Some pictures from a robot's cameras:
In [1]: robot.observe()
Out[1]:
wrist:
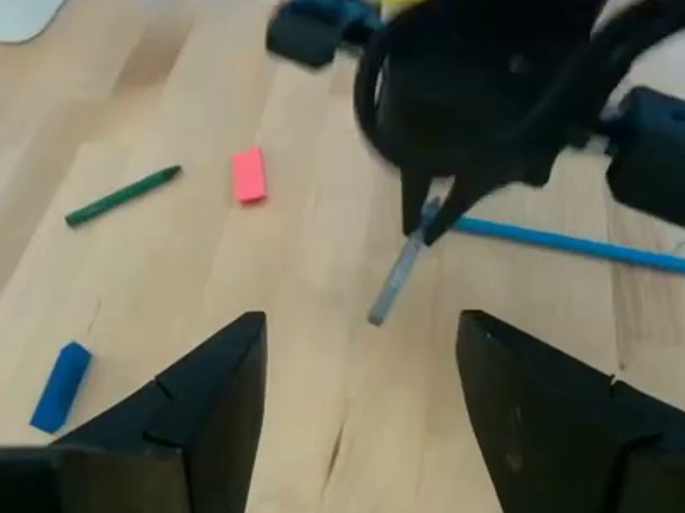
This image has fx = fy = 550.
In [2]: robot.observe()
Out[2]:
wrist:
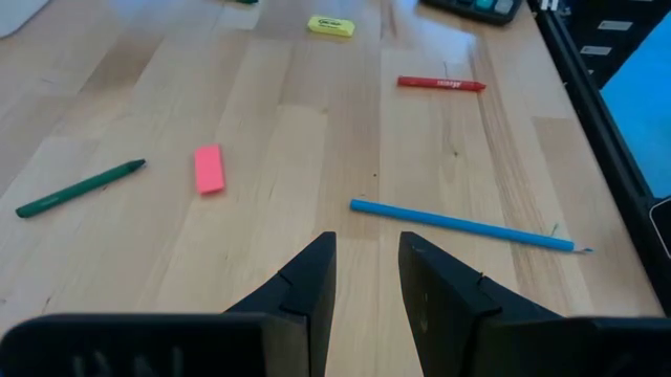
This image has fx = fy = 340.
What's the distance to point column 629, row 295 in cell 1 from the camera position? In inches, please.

approx. 12.3 inches

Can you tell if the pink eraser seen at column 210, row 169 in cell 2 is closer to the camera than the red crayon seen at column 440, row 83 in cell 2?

yes

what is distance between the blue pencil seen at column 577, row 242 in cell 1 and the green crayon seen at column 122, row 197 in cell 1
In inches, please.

approx. 11.8 inches

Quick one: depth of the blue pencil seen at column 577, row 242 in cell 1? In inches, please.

approx. 12.9 inches

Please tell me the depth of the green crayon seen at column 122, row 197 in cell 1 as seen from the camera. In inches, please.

approx. 15.0 inches

